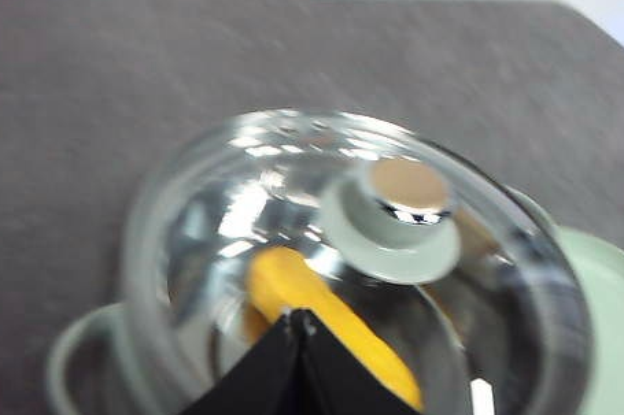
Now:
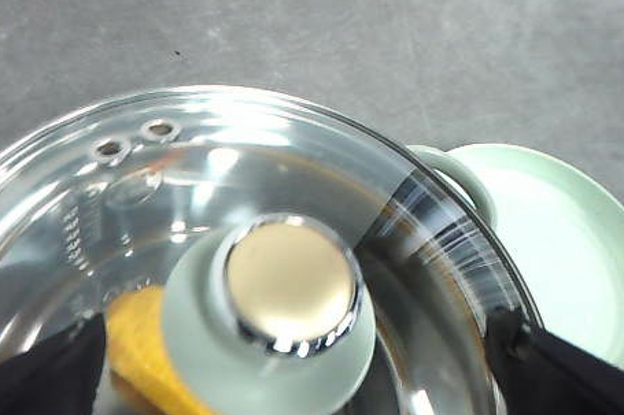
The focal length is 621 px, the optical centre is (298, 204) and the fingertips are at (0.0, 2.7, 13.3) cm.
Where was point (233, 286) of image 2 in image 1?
[374, 186]
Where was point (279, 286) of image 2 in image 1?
[401, 190]
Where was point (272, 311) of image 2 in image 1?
[396, 200]
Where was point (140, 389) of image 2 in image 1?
[265, 313]
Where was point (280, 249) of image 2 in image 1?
[402, 172]
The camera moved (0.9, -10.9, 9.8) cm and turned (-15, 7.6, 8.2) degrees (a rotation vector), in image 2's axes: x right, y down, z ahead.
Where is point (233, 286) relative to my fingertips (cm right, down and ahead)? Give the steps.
In image 1: (374, 186)
Lens distortion: small
Corrected for the turn = (374, 186) rotated by (15, -7.6, -8.2) degrees = (277, 14)
Disparity in y = 14 - 286 = -272 px
Pixels from centre = 14 - 204 = -190 px
Depth = (focal length * move down - pixels from centre * move ahead) / disparity = (621 * (-10.9) - (-190) * 9.8) / (-272) = (-6768.9 - (-1862)) / (-272) = -4906.9 / (-272) = 18.0 cm
Right of the camera = (x - centre x) * depth / focal length = (233 - 298) * 18.0 / 621 = -1.9 cm
Down from the camera = (y - centre y) * depth / focal length = (286 - 204) * 18.0 / 621 = 2.4 cm
Offset = (right, down, depth) - fingertips = (-1.9, 2.4, 18.0) - (0.0, 2.7, 13.3) = (-1.9, -0.3, 4.7) cm
Would the fingertips close on that exact spot? no
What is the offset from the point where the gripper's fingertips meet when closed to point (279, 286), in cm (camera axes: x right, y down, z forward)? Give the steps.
In image 1: (401, 190)
Lens distortion: small
Corrected for the turn = (401, 190) rotated by (15, -7.6, -8.2) degrees = (305, 15)
Disparity in y = 15 - 286 = -271 px
Pixels from centre = 15 - 204 = -189 px
Depth = (focal length * move down - pixels from centre * move ahead) / disparity = (621 * (-10.9) - (-189) * 9.8) / (-271) = (-6768.9 - (-1852.2)) / (-271) = -4916.7 / (-271) = 18.1 cm
Right of the camera = (x - centre x) * depth / focal length = (279 - 298) * 18.1 / 621 = -0.6 cm
Down from the camera = (y - centre y) * depth / focal length = (286 - 204) * 18.1 / 621 = 2.4 cm
Offset = (right, down, depth) - fingertips = (-0.6, 2.4, 18.1) - (0.0, 2.7, 13.3) = (-0.6, -0.3, 4.8) cm
Would the fingertips close on that exact spot? no
